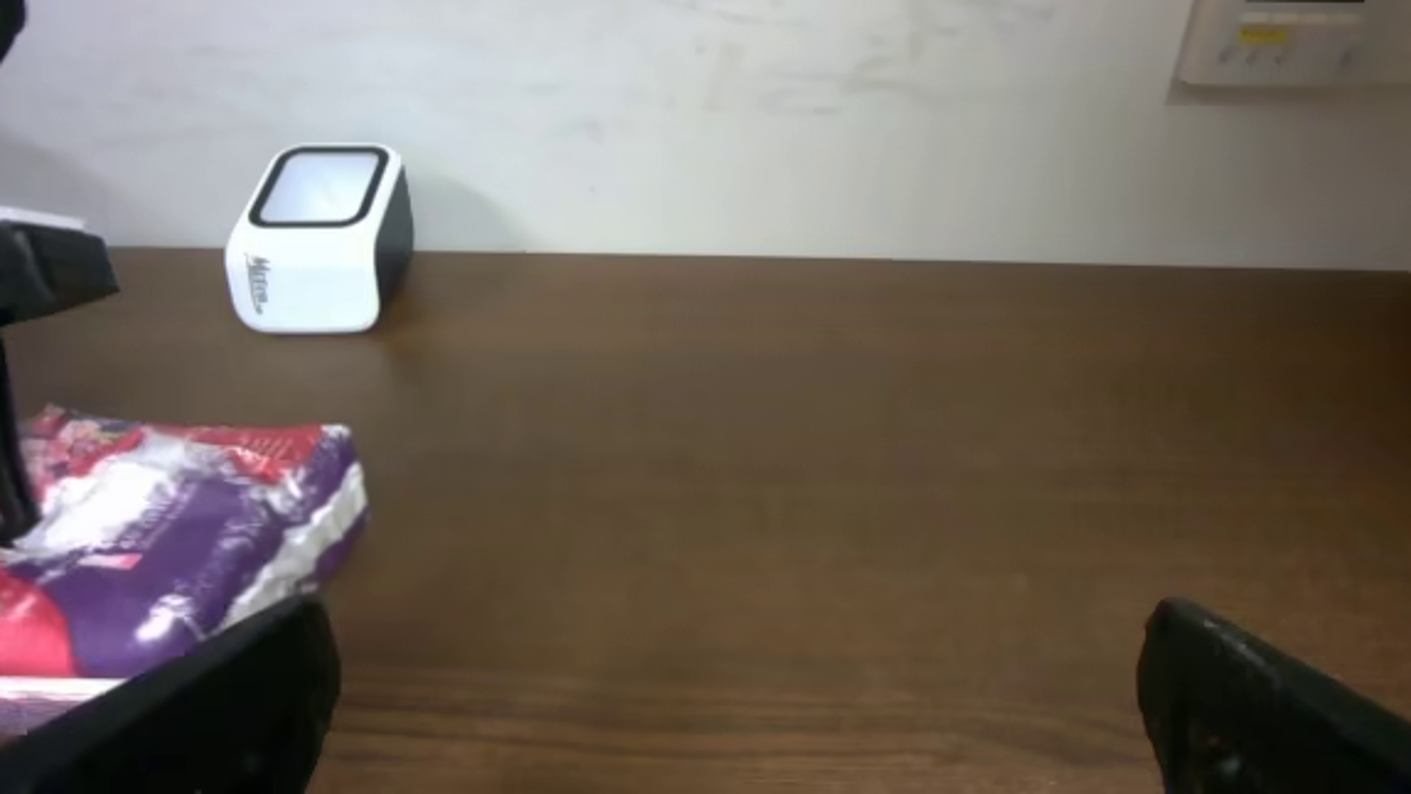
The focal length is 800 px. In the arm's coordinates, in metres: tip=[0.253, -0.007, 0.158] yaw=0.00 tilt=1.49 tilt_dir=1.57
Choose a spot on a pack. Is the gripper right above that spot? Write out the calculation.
Pack: pixel (133, 559)
Spot straight below the gripper: below the picture
Error right in the picture ≈ -0.188 m
Error up in the picture ≈ 0.119 m
Picture right, in the arm's axes = (cos(yaw), sin(yaw)) = (cos(0.00), sin(0.00)) = (1.000, 0.000)
Picture up, in the arm's axes = (-sin(yaw), cos(yaw)) = (0.000, 1.000)
Move = error right × picture right + error up × picture up = -0.188 × (1.000, 0.000) + 0.119 × (0.000, 1.000) = (-0.188, 0.119) m
Target = tip + move = (0.253, -0.007) + (-0.188, 0.119) = (0.065, 0.112) m
Length of the move = √((-0.188)² + 0.119²) = 0.222 m
Lined up (within 0.02 m)? 0.222 ≥ 0.02, so no
